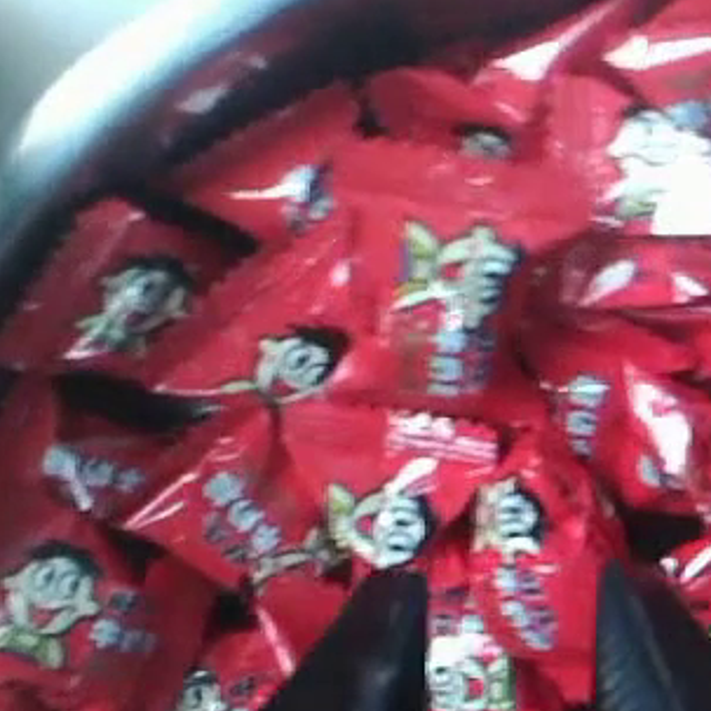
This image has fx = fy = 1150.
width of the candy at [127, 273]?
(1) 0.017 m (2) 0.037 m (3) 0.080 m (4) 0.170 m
(1)

